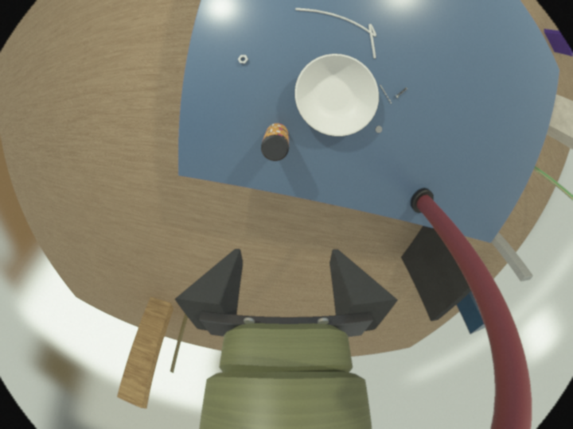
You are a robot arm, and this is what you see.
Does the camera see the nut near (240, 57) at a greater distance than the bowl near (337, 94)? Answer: Nope.
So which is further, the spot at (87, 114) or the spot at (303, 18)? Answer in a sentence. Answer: When the spot at (87, 114) and the spot at (303, 18) are compared by camera distance, the farther is the spot at (87, 114).
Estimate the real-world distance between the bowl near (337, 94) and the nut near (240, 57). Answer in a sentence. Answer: The bowl near (337, 94) and the nut near (240, 57) are 9.4 inches apart.
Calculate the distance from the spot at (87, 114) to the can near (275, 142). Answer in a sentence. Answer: The 3D distance between the spot at (87, 114) and the can near (275, 142) comes to 68.3 inches.
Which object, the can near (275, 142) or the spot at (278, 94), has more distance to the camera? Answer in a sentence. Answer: Between the spot at (278, 94) and the can near (275, 142), the one that lies farther from the camera is the spot at (278, 94).
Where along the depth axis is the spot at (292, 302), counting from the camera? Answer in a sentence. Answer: The spot at (292, 302) has a depth from the camera of 85.1 inches.
